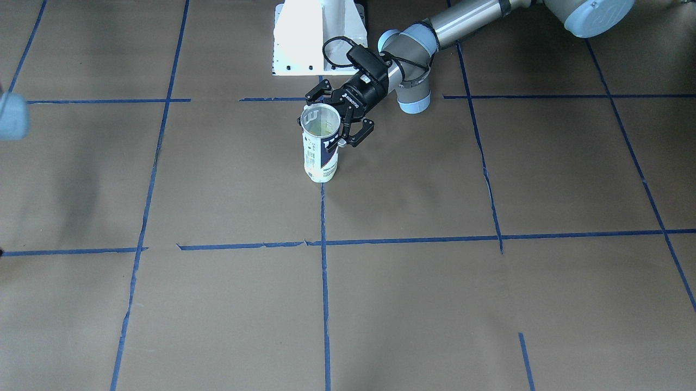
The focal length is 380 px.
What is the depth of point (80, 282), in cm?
78.1
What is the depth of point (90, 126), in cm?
92.1
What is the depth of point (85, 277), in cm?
78.1
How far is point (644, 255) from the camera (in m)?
0.854
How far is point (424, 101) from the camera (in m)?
0.871
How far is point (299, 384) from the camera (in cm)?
72.0
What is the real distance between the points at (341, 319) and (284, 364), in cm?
13.8
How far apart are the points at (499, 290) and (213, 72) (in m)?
0.900
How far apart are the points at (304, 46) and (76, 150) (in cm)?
62.3
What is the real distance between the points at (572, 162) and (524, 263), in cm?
31.7
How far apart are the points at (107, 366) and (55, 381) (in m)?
0.090
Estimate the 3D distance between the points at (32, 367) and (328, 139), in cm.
71.0
